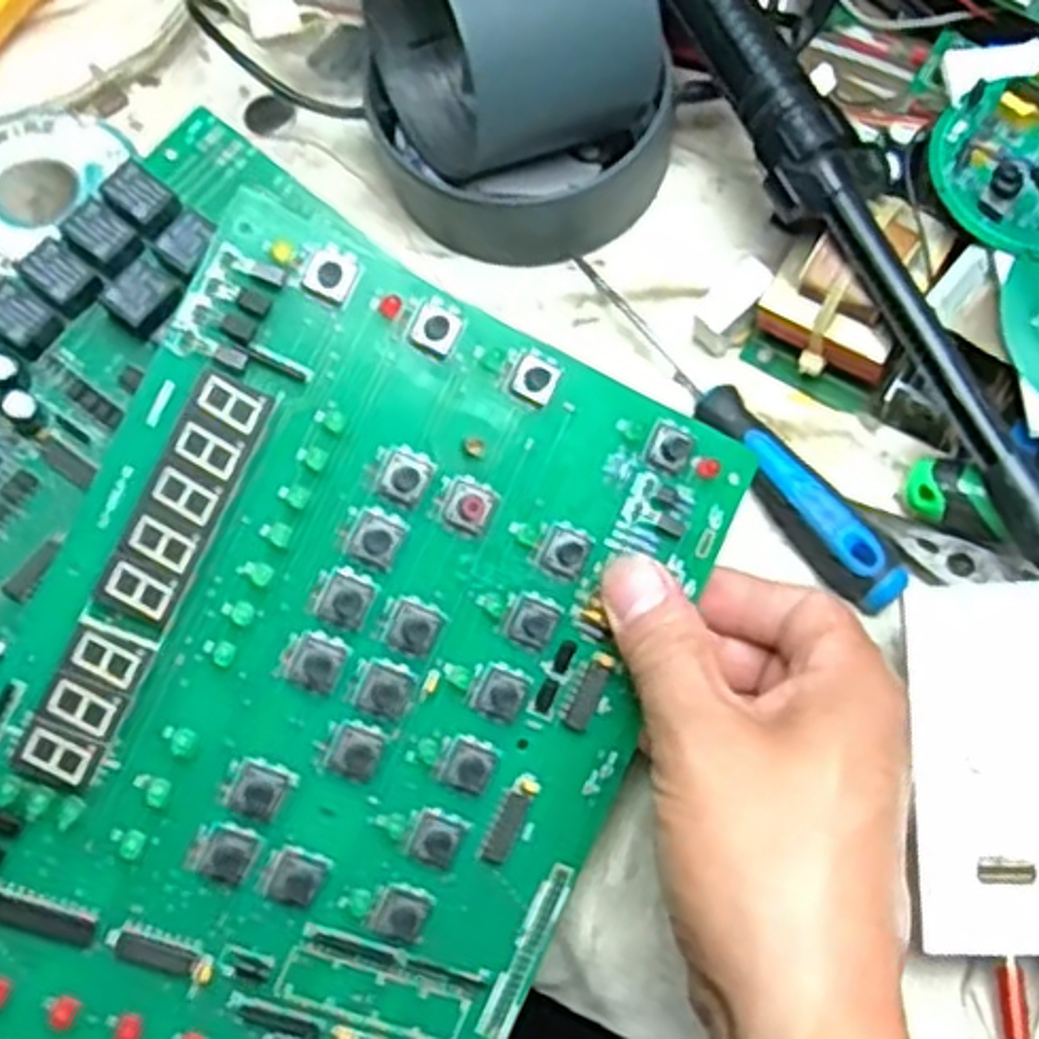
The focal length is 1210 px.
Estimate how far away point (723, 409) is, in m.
0.400
